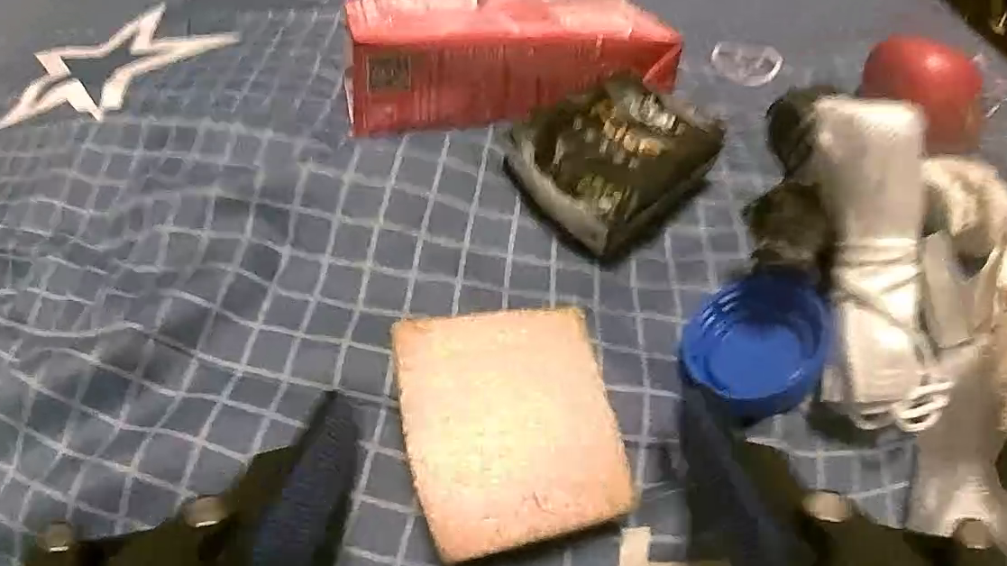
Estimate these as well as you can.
From the blue lid at (753,343), in which camera directions and by how much does the white sock at (874,225) lie? Left/right, up/down, forward/back please.
2.4 cm to the right, then 2.9 cm up, then 2.1 cm back
which direction in depth does the red carton at (505,63) travel to get to the white sock: farther from the camera or closer to it?
closer
hey, in this photo is the tan sponge on the left or right side of the blue lid?
left
Given a maximum jaw aperture of 2 cm, is the tan sponge narrow enough to be grasped between the jaws?
no
Along the camera's depth axis, is the tan sponge farther or closer than the red carton at (505,63)?
closer
The tan sponge doesn't move. Which way, right or left, does the blue checked bed cover at (63,297) need to travel in the image to reach it?
right
With the red carton at (505,63) as the reference, is the white sock to its left or right in the image?
right
Horizontal position check: is the white sock right or left of the black foil wrapper in the image?
right
